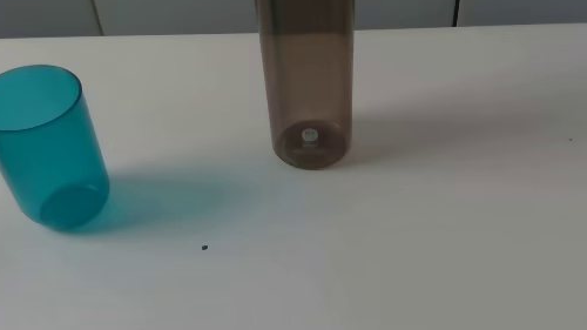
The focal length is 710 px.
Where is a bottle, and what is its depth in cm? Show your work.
Position in the image: (302, 61)
Endpoints: (262, 59), (352, 59)
Size in pixels = 352 - 262 = 90 px
True size ≈ 5.8 cm
Distance = focal length * true size / size in pixels = 710 * 5.8 / 90 = 45.8 cm
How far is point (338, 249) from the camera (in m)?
0.472
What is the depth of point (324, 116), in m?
0.486
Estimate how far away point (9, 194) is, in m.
0.511
